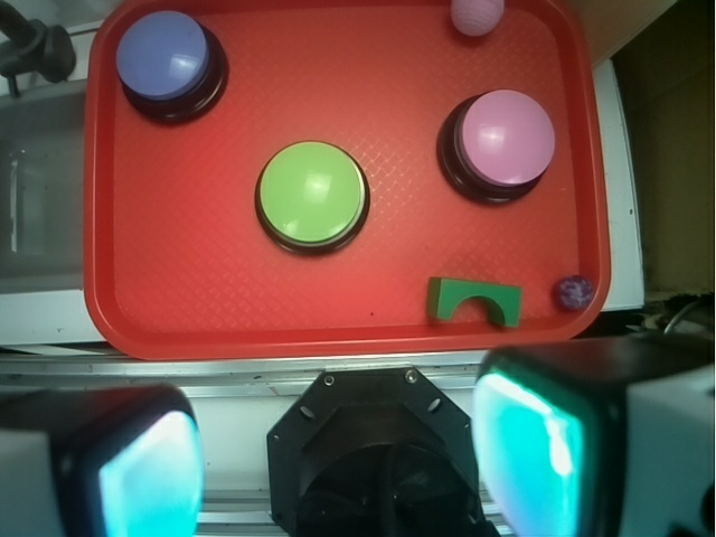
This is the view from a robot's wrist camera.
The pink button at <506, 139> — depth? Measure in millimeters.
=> Approximately 265 mm
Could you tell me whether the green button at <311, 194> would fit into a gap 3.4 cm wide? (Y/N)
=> N
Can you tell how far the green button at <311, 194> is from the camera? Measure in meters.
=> Approximately 0.261 m
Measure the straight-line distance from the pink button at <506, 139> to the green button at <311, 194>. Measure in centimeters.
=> Approximately 14.8 cm
